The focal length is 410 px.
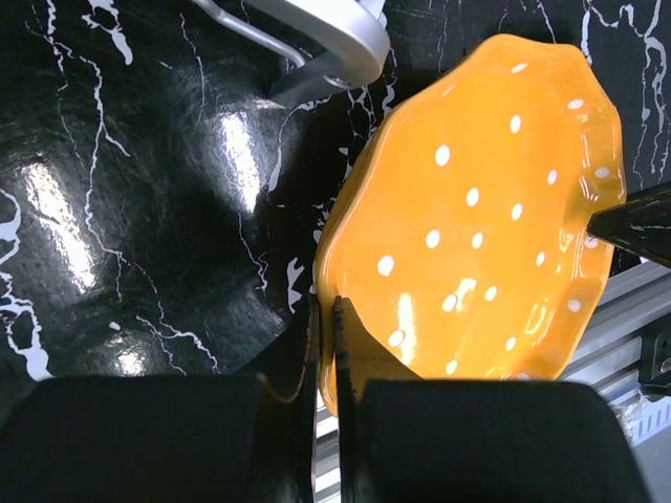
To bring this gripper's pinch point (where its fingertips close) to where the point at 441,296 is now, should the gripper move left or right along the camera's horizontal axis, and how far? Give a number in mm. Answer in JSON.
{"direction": "right", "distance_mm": 49}

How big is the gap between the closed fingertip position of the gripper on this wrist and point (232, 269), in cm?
5.3

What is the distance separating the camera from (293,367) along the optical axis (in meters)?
0.09

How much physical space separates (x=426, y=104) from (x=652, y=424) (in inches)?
5.40

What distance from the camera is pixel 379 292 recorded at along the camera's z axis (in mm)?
166

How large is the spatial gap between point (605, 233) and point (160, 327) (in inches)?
8.53

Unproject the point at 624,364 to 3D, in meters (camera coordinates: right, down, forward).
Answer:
(0.218, 0.083, 0.306)

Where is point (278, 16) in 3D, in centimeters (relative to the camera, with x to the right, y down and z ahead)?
(-1.1, -4.5, 7.6)

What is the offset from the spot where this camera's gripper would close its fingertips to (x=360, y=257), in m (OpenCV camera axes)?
(0.011, -0.019, 0.007)

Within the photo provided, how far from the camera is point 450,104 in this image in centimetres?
15.6

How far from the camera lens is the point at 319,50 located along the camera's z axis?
16.4 centimetres

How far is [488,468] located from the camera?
0.101ft

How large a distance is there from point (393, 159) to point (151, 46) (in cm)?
9.5

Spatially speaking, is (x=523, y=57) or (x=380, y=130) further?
(x=523, y=57)

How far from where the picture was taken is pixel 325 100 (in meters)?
0.17

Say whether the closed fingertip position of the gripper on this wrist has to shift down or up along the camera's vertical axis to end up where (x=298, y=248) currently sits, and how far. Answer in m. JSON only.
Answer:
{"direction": "up", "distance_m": 0.022}

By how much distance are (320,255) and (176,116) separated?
79mm

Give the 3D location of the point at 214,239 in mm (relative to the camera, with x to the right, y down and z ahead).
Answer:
(-51, -7, 170)

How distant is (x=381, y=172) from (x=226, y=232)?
0.07m

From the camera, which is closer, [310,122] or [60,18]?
[60,18]

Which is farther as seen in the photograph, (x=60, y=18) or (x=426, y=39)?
(x=426, y=39)

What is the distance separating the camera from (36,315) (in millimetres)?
154

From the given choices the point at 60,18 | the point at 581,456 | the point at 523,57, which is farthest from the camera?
the point at 523,57

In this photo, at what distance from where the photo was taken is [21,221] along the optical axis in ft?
0.47

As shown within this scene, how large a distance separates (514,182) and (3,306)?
21.5 cm

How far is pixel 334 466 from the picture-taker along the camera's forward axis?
231 mm

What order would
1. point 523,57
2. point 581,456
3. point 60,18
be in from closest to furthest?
point 581,456, point 60,18, point 523,57
